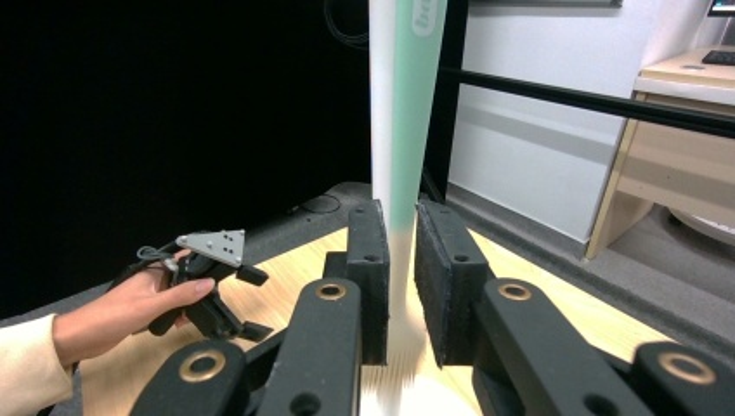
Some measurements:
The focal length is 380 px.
Operator: Need to know the nearer one: the spot at (531, 347) or the spot at (572, 207).
Robot: The spot at (531, 347).
Operator: Does the camera see the spot at (37, 217) at a greater distance than the spot at (174, 191)?
Robot: No.
Operator: Of the two, the spot at (78, 165) and the spot at (727, 240), which is closest to the camera?
Robot: The spot at (78, 165).
Operator: How much is the distance from the spot at (727, 240) to the spot at (78, 165)? Report lengths in cm.
Robot: 238 centimeters.
